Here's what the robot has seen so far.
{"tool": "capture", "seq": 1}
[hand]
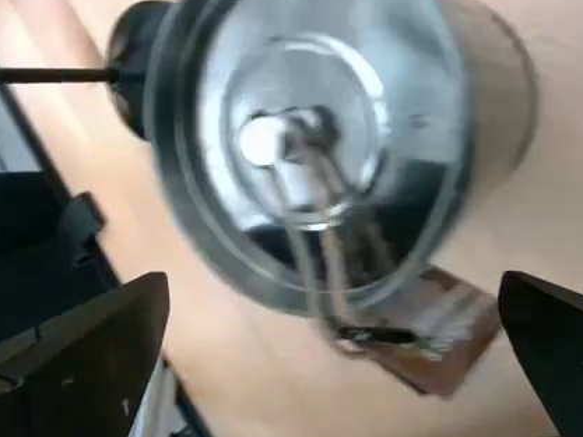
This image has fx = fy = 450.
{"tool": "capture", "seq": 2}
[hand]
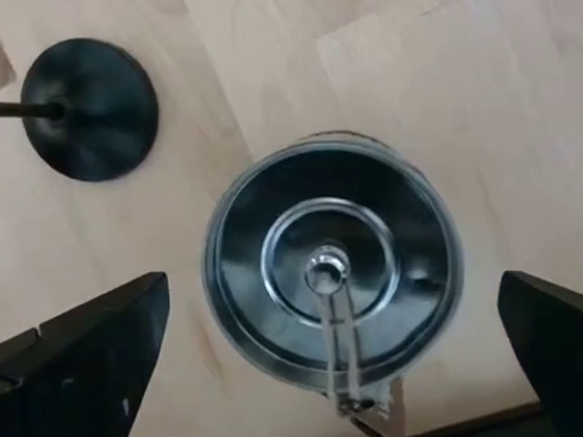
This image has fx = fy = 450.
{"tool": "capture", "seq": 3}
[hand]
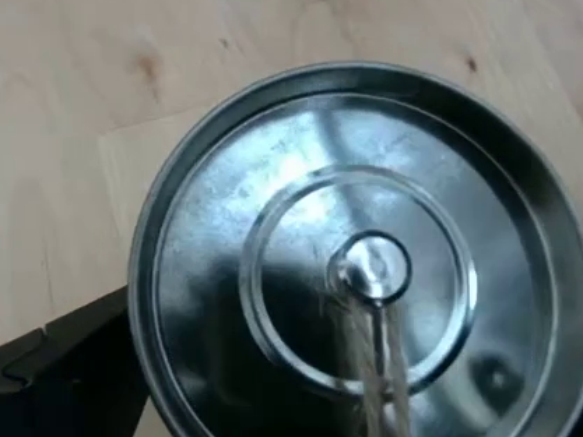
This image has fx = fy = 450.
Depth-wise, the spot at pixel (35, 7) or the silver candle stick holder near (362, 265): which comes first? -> silver candle stick holder near (362, 265)
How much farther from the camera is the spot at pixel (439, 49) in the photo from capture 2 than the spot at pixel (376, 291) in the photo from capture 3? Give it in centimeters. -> 12.5
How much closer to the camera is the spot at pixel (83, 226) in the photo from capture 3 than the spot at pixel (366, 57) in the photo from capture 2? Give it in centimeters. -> 4.0
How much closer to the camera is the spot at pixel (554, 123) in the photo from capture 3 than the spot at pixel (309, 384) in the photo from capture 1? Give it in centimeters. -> 5.2
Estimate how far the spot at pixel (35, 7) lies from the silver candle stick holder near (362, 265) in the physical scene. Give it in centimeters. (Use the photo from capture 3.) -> 18.7
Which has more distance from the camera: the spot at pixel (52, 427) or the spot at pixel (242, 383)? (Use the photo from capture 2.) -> spot at pixel (242, 383)
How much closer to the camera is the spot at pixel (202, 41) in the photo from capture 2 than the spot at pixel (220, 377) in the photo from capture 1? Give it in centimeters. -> 7.0
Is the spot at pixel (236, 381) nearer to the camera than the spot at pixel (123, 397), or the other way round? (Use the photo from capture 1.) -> spot at pixel (123, 397)
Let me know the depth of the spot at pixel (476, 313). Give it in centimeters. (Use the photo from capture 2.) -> 23.5
